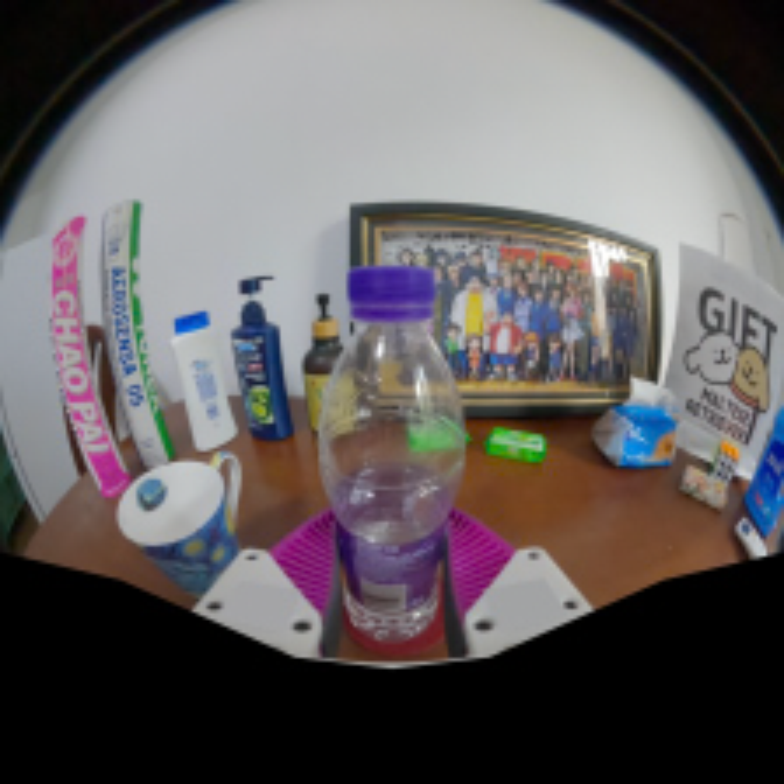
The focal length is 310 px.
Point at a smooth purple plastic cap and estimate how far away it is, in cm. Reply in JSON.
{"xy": [393, 295], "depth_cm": 8.7}
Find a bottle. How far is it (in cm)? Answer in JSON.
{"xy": [393, 474], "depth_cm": 9.0}
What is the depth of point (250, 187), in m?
0.441
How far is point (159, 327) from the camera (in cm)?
54.1
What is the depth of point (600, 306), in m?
0.436
